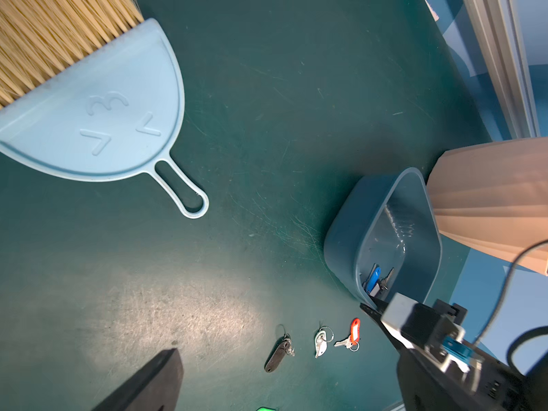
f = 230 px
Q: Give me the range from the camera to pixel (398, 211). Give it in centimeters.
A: 35.3
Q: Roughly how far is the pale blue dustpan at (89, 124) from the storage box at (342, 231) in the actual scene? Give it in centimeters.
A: 24.6
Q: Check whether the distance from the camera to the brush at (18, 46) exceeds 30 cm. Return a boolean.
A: False
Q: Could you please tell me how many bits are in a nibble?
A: Four bits.
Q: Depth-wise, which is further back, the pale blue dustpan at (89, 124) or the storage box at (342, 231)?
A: storage box
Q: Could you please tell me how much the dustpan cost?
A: I'm sorry, but the photo can't tell me the dustpan's price.
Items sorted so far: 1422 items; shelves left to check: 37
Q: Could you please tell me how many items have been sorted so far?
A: So far, 1422 items have been sorted.
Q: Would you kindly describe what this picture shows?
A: A green surface holds a light blue dustpan beside yellowish bristles, a blue-grey bin with a few small items inside, and some keys with tags lying nearby, with parts of a gripper at the edge.
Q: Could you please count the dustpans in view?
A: There is one dustpan in view.
